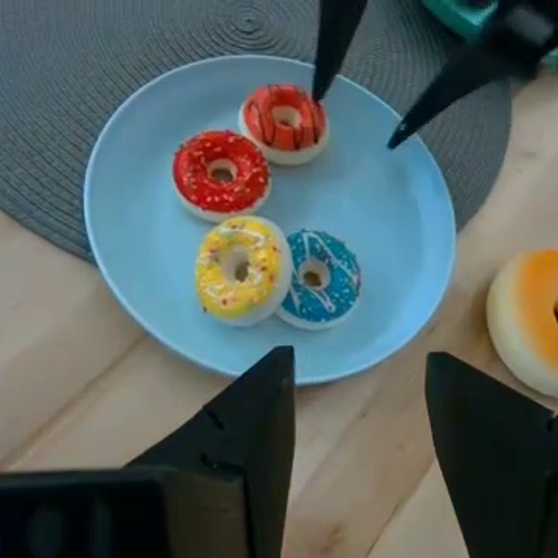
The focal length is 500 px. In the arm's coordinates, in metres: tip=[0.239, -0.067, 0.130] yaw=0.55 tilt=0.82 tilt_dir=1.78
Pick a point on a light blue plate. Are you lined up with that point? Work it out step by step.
Light blue plate: pixel (374, 233)
Spot straight below the gripper: (247, 438)
Offset right in the picture ~ 0.062 m
Offset up in the picture ~ 0.110 m
Picture right, in the arm's axes = (cos(yaw), sin(yaw)) = (cos(0.55), sin(0.55)) = (0.853, 0.523)
Picture up, in the arm's axes = (-sin(yaw), cos(yaw)) = (-0.523, 0.853)
Move = offset right * picture right + offset up * picture up = 0.062 * (0.853, 0.523) + 0.110 * (-0.523, 0.853) = (-0.005, 0.126) m
Goal = tip + move = (0.239, -0.067) + (-0.005, 0.126) = (0.234, 0.059) m
Length of the move = sqrt((-0.005)**2 + 0.126**2) = 0.126 m
Lined up (within 0.02 m)? 0.126 >= 0.02, so no
